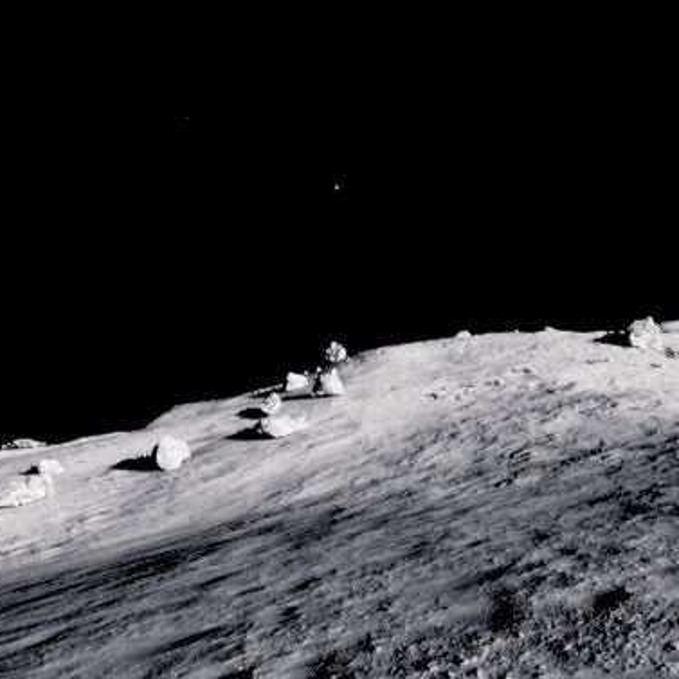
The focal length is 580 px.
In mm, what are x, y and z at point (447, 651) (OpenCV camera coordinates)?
(1041, 3019, 5208)

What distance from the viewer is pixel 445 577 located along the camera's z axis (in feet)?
26.1

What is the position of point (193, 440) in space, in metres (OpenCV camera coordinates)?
(-11.28, 8.04, 43.34)

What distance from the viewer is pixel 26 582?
16.2 metres

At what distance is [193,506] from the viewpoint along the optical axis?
2714 cm

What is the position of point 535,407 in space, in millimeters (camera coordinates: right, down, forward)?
(11814, 4421, 35002)

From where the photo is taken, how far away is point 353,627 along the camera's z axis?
252 inches

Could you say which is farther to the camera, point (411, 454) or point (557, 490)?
point (411, 454)

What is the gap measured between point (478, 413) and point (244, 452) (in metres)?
15.4

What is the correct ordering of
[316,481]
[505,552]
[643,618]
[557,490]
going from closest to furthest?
[643,618], [505,552], [557,490], [316,481]

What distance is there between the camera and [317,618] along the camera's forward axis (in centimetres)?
702

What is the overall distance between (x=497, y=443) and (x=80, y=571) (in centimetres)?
1872

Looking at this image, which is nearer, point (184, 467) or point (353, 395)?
point (184, 467)

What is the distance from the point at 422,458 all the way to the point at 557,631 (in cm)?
2235

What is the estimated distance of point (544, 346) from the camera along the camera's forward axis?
65.9m

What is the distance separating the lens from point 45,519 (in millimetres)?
29423

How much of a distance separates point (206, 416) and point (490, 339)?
128 feet

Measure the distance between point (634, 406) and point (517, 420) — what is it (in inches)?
228

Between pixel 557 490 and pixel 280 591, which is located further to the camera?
pixel 557 490

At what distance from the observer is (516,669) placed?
4.57 meters

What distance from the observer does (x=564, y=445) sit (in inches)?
919

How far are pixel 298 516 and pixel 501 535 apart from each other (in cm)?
1065

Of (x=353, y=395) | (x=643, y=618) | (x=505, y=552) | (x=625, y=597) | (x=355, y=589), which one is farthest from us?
(x=353, y=395)
